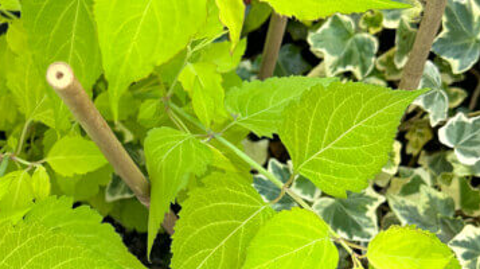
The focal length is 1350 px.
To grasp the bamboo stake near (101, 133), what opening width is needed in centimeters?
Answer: 0.9 cm.
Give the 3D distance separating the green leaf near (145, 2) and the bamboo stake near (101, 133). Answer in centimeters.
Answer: 6.4 cm.
